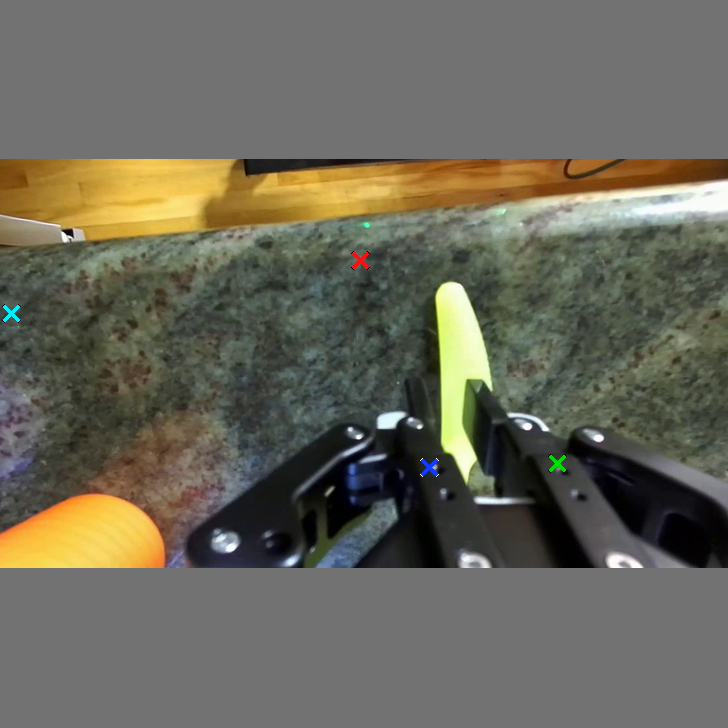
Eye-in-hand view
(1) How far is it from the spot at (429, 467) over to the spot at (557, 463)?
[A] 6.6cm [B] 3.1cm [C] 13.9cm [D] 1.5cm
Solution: [B] 3.1cm
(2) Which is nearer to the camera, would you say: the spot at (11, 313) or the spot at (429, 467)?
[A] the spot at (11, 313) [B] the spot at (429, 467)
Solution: [B] the spot at (429, 467)
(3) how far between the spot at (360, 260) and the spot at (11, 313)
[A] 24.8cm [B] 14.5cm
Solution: [B] 14.5cm
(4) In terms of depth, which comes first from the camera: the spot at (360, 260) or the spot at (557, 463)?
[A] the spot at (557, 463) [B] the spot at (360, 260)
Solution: [A] the spot at (557, 463)
